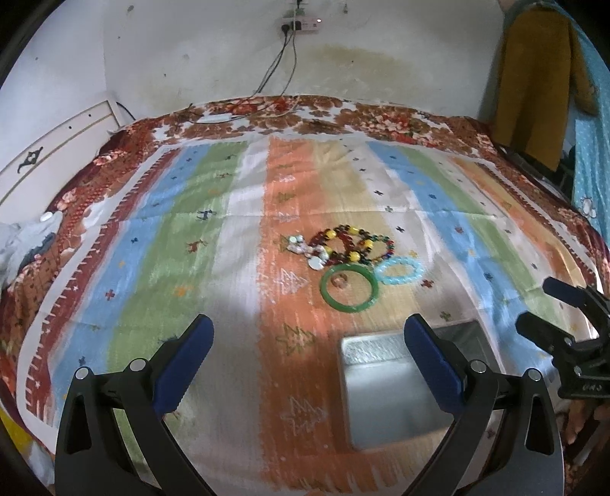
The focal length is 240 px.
* **more remote of point 197,119 and point 338,422:** point 197,119
* **front-most of point 424,206, point 320,393:** point 320,393
* **depth reading for point 145,309 (inches):** 9.4
* **point 185,290 depth (inches):** 10.6
* **distance camera to point 345,309 (inches):** 10.7
* **point 197,119 distance from point 424,206 (inches):** 36.3
